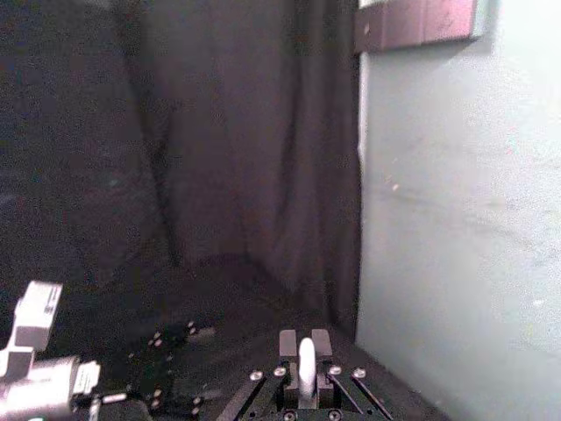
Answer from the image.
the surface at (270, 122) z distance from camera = 810 mm
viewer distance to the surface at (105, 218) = 741 mm
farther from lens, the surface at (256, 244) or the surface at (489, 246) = the surface at (256, 244)
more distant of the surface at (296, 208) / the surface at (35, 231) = the surface at (296, 208)
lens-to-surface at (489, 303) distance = 679 mm
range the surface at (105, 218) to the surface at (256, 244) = 371 mm
